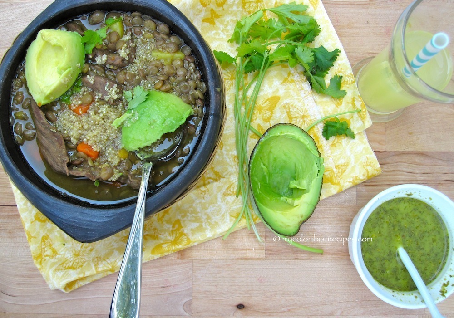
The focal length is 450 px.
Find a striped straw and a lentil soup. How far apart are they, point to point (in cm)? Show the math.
Striped straw: pixel (428, 52), depth ~ 34.5 cm
Lentil soup: pixel (106, 105), depth ~ 35.7 cm
Difference in the image plane ~ 25.1 cm
Depth difference = 35.7 - 34.5 = 1.2 cm
Straight-line distance = sqrt(difference in the image plane**2 + depth difference**2) = sqrt(25.1**2 + 1.2**2) = 25.1 cm
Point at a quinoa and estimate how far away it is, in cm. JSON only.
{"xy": [94, 129], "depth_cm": 35.4}
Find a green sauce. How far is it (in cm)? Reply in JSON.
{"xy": [408, 235], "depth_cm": 42.4}
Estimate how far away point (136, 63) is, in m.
0.36
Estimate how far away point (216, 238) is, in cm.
43.1
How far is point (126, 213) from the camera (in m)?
0.33
